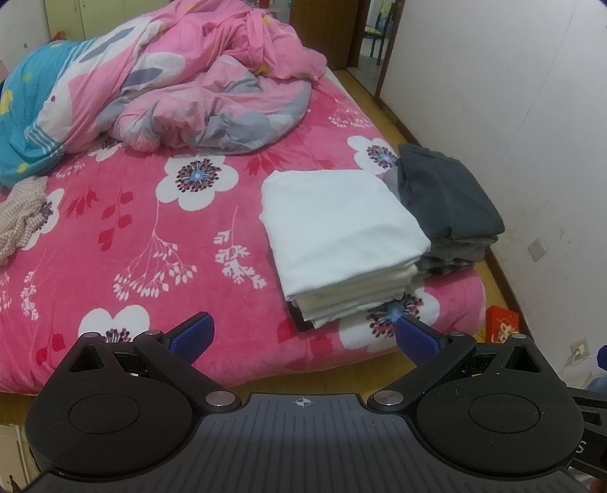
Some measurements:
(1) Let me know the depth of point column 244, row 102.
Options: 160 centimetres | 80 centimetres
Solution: 80 centimetres
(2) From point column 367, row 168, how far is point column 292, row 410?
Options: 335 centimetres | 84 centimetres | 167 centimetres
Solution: 84 centimetres
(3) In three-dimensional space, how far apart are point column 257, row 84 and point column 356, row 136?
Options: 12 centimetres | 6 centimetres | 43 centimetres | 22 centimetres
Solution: 43 centimetres
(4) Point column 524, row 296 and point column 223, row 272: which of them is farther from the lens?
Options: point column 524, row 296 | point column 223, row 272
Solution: point column 524, row 296
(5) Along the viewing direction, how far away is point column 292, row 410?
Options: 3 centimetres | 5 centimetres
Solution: 5 centimetres
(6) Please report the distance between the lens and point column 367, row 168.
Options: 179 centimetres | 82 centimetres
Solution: 82 centimetres
